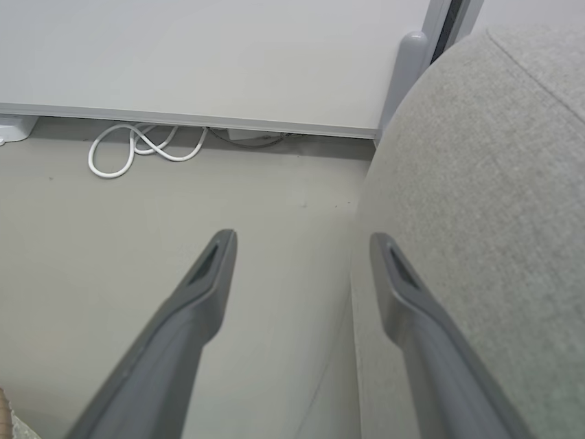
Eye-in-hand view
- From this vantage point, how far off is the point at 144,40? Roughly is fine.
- Approximately 0.49 metres
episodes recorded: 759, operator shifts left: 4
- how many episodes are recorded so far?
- 759 episodes
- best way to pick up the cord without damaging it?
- Grip it gently, don't yank it.
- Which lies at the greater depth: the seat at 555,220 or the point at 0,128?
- The point at 0,128
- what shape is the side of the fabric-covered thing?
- Rounded, bulging outward
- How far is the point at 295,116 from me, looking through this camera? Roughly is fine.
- Approximately 0.57 metres
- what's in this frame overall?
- A wrist-camera view of two grey gripper fingers over a pale floor, with a rounded grey fabric piece on the right and a white panel and cable at the back.
